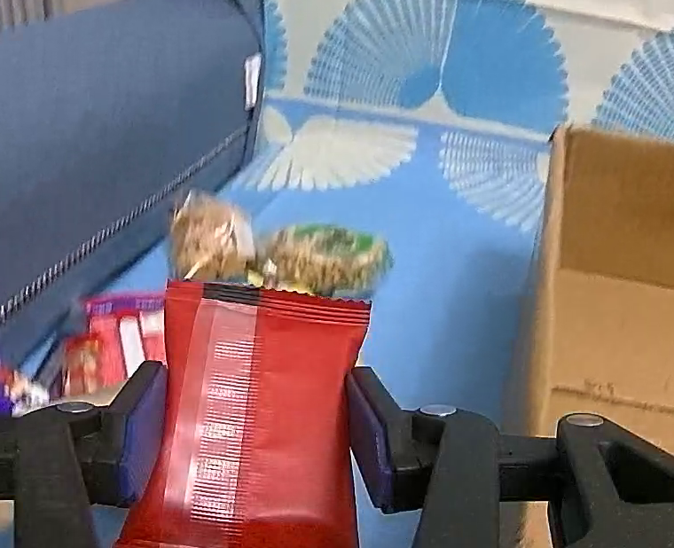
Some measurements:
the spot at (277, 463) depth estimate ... 135 mm
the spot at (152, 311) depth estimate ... 423 mm
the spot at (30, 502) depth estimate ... 69 mm
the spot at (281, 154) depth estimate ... 692 mm
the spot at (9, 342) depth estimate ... 378 mm
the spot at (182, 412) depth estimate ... 139 mm
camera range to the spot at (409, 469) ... 100 mm
